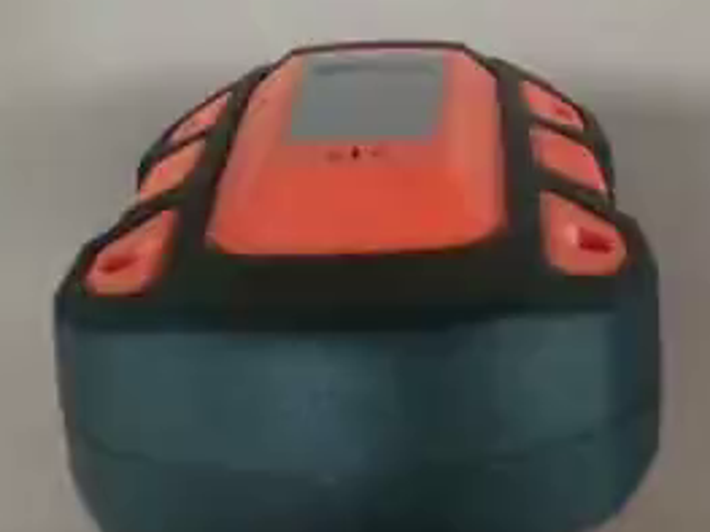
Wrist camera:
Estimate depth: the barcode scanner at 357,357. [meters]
around 0.081 meters
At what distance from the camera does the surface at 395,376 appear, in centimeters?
around 8.1 centimeters
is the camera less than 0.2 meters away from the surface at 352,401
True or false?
true
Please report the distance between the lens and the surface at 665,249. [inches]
around 8.4 inches
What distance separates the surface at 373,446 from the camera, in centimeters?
around 8.2 centimeters
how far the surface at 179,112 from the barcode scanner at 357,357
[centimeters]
around 14.4 centimeters
